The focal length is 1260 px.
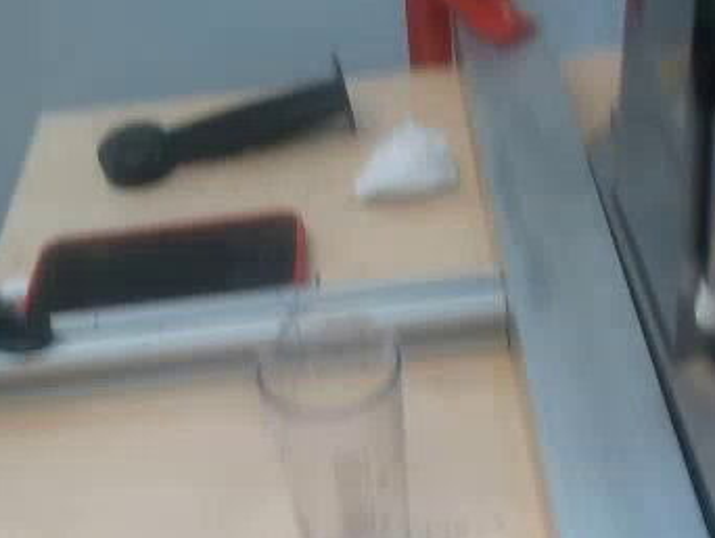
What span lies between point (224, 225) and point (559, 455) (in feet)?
0.884

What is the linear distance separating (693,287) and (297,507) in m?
0.175

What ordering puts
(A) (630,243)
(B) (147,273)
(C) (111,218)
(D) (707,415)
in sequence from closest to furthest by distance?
(D) (707,415)
(A) (630,243)
(B) (147,273)
(C) (111,218)

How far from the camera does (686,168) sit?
478mm

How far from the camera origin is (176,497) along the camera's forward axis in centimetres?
55.3

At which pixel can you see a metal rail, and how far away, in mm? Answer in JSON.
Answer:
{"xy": [105, 346], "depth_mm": 599}

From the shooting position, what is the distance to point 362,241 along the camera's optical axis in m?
0.682

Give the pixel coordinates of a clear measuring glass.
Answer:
(339,467)

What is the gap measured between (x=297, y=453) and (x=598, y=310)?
164mm

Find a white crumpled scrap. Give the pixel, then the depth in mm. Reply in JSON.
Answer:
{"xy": [408, 162], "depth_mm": 702}

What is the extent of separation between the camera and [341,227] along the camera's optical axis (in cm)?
69.5

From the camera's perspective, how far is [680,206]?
1.615ft

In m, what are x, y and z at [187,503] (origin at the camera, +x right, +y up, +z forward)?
(-0.074, -0.102, 0.549)

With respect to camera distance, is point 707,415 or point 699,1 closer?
point 699,1

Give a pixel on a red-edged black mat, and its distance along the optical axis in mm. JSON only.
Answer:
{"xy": [172, 258], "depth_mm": 666}

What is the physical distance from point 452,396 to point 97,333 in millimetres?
174

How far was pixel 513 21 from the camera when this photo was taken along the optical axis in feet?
2.353

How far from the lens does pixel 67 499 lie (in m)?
0.559

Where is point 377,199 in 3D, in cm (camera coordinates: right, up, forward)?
(1.1, 3.9, 71.0)

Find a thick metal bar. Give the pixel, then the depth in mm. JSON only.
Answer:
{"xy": [575, 325], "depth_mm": 537}

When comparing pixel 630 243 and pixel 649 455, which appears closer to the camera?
pixel 649 455

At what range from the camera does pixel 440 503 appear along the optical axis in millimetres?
535
